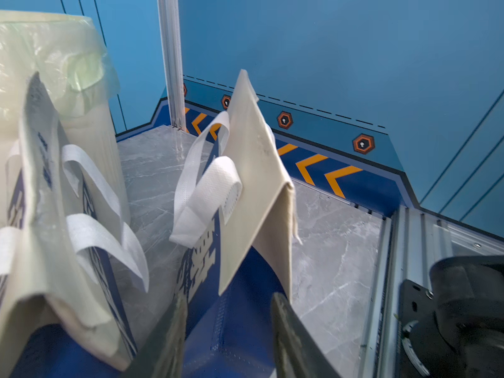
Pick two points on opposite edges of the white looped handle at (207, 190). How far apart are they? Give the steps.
Actual size: about 11.3 cm
Endpoints: (188, 247), (229, 128)
Size in the image = sqrt((229 - 188)^2 + (247 - 128)^2) = 126 px
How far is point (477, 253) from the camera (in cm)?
40.4
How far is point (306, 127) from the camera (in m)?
0.549
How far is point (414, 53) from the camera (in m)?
0.376
